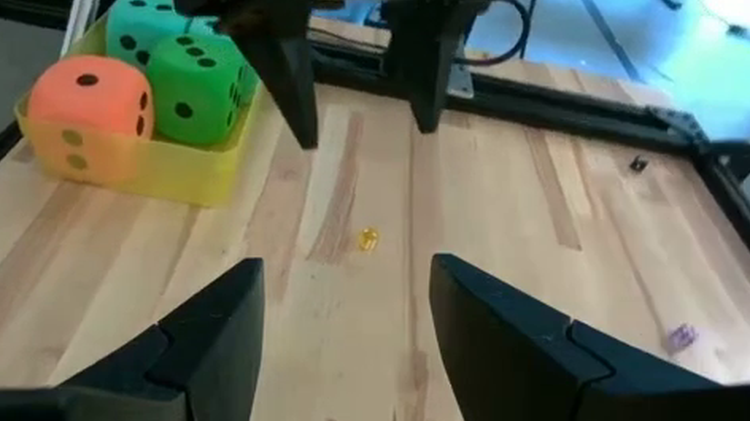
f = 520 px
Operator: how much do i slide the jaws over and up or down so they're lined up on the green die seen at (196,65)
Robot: Lining up the fingers on the green die seen at (196,65) means moving them 11.0 centimeters left and 0.6 centimeters up.
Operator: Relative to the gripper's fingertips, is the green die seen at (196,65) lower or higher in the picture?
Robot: In the picture, the green die seen at (196,65) appears higher than the gripper's fingertips.
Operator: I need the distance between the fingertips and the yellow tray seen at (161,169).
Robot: The gap from the gripper tips to the yellow tray is around 34.2 centimeters.
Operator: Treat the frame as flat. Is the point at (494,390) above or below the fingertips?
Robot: In the frame, the point at (494,390) is below the fingertips.
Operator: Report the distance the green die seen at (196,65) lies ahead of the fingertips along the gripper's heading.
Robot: The fingertips would come level with the green die seen at (196,65) after a forward move of 37.0 centimeters.
